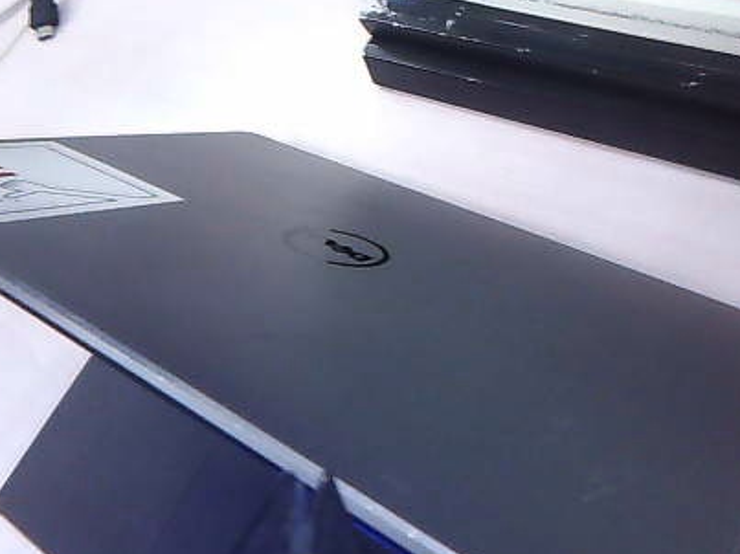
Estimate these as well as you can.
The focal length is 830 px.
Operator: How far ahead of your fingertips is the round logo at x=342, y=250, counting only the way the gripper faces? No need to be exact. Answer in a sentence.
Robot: Only counting the approach direction, the round logo at x=342, y=250 is forward of the fingertip plane by 180 mm.
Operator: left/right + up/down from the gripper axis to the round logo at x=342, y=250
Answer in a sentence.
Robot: To center the round logo at x=342, y=250 on the tool axis, the gripper moves 13 mm left and 104 mm down.
